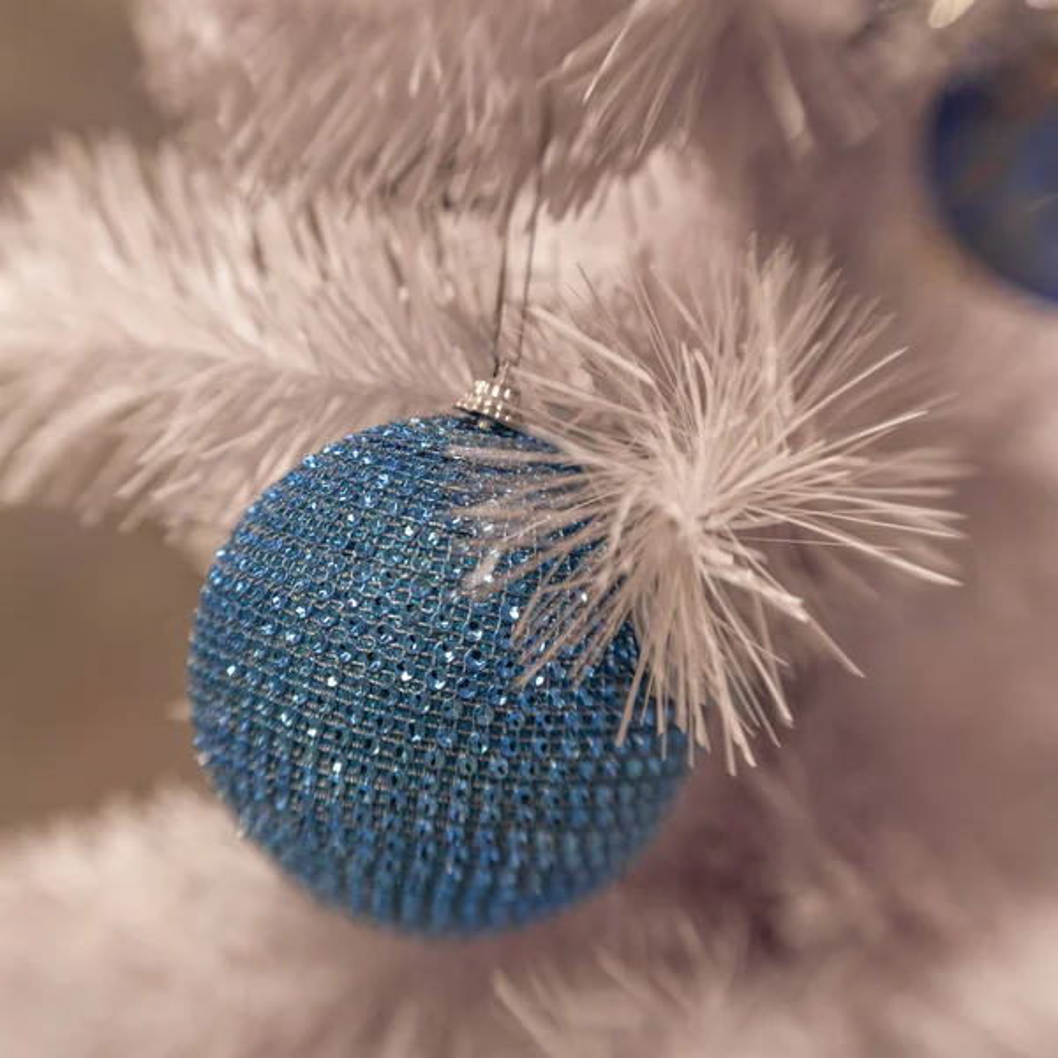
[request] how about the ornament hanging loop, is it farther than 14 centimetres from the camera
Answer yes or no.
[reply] yes
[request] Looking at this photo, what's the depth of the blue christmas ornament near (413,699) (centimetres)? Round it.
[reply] 21
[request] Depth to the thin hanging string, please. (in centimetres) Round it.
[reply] 22
